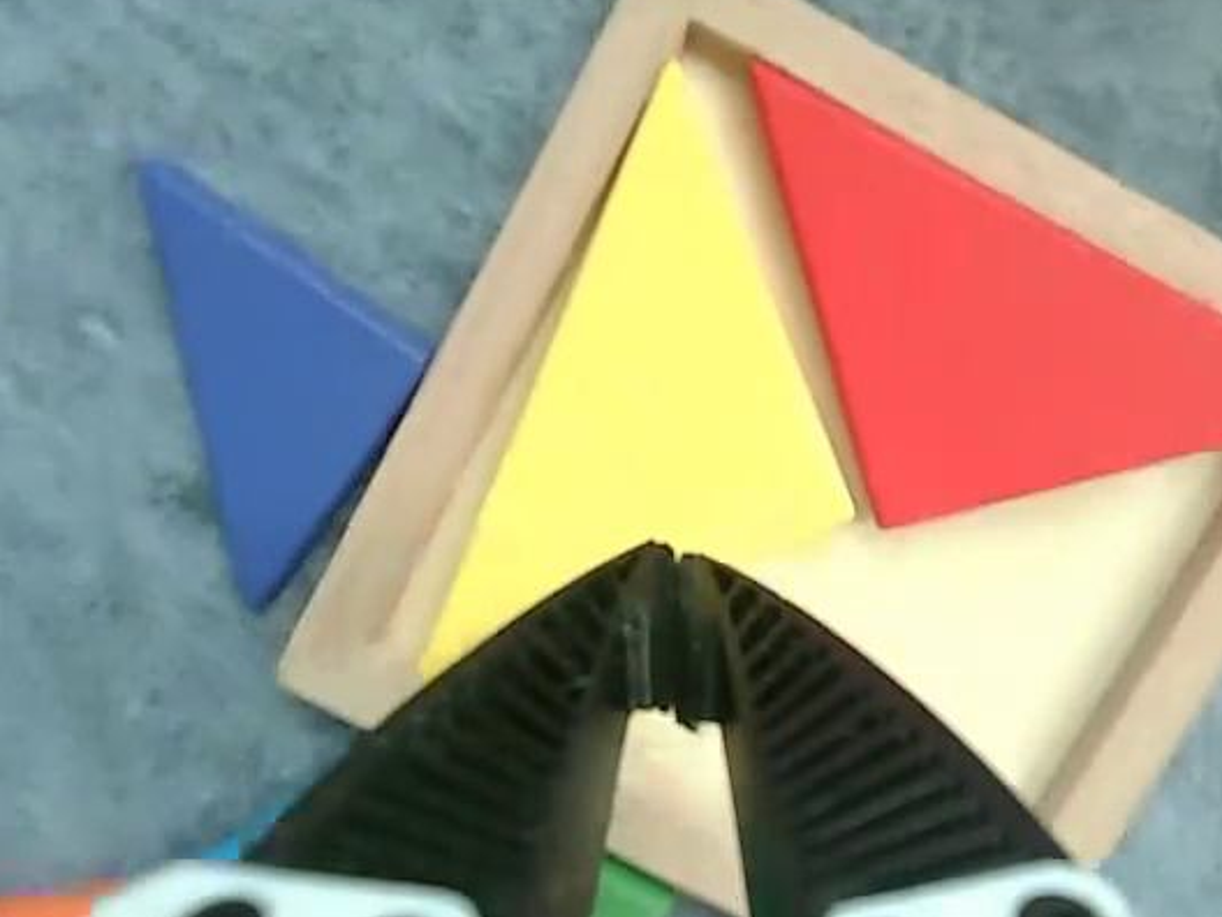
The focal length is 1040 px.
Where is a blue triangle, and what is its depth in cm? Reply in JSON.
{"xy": [258, 357], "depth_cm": 14.4}
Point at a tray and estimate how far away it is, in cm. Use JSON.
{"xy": [491, 320], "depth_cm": 14.4}
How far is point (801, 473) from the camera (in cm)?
14.4
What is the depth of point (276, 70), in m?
0.147
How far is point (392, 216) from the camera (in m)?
0.150
